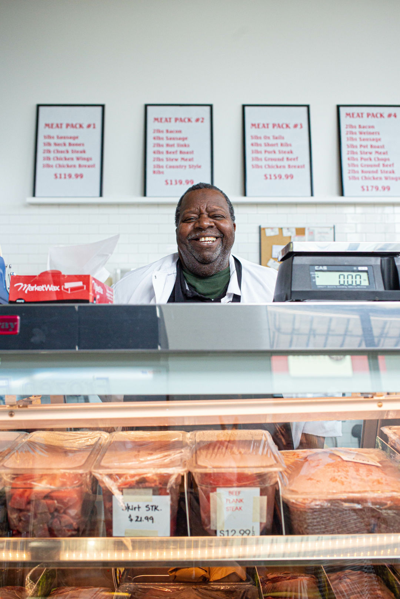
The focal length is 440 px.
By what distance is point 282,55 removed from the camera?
3.45 m

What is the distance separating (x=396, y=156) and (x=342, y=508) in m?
3.33

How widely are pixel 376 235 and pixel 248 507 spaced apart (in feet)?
9.90

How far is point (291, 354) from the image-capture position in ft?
2.26

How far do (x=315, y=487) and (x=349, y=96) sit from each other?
3468mm

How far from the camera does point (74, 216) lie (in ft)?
11.0

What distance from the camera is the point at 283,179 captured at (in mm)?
3369

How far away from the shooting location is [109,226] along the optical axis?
3.35 m

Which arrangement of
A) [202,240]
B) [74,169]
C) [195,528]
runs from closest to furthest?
[195,528] < [202,240] < [74,169]

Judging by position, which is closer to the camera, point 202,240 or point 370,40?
point 202,240

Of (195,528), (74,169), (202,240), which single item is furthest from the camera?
(74,169)

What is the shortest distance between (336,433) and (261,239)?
2.52 metres

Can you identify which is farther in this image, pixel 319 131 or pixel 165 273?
pixel 319 131

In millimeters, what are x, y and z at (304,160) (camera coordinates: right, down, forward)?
(814, -1082, 3389)

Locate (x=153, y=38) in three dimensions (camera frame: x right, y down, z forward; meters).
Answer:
(-0.37, -2.07, 3.44)

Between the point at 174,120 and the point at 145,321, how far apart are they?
10.1 feet

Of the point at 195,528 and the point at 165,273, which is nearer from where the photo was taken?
the point at 195,528

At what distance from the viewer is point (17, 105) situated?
3408 millimetres

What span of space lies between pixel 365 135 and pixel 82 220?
2.31 m

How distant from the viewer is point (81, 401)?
30.7 inches

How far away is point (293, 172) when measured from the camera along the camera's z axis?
3.38 m

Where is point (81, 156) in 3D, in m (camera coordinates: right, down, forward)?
(-0.92, -1.10, 3.36)

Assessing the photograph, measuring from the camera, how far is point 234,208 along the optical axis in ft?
11.3
